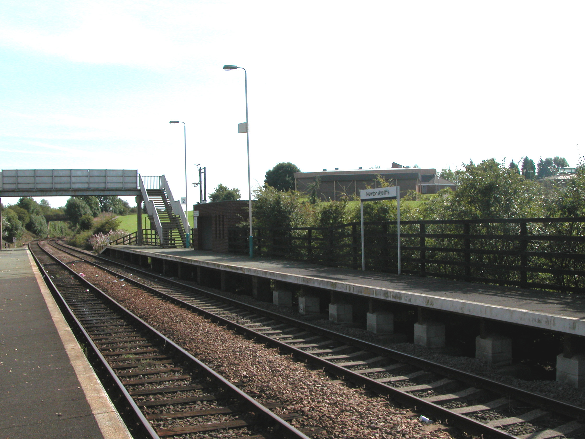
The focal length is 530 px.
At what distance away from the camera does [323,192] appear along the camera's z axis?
77755 mm

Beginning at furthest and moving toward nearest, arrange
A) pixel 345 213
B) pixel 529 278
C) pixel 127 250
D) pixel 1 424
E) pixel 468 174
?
pixel 127 250, pixel 345 213, pixel 468 174, pixel 529 278, pixel 1 424

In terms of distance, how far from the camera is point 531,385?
650 cm

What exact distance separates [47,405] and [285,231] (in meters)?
15.0

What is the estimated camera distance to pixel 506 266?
9383mm

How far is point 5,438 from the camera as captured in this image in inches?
188

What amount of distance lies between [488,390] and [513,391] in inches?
13.7

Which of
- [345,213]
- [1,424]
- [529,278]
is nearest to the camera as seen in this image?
[1,424]

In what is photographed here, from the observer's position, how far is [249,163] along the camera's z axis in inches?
867

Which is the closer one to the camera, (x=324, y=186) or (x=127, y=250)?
(x=127, y=250)

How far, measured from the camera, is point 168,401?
20.7ft

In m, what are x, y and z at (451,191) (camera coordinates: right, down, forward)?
(4.31, -0.75, 14.18)

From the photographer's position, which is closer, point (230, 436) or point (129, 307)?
point (230, 436)

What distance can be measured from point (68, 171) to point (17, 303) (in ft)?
103

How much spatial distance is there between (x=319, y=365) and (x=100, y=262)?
28902 millimetres

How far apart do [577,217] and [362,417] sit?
5006 mm

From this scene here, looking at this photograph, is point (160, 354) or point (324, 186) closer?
point (160, 354)

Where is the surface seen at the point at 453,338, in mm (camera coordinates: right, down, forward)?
(3211, 2376, 10435)

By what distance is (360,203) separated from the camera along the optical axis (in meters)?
16.0

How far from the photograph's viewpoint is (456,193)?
1374 cm

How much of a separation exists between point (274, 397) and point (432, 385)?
2.01 meters

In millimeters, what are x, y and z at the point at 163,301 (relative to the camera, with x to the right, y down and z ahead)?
(-3744, 2378, 15402)

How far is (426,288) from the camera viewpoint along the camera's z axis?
379 inches
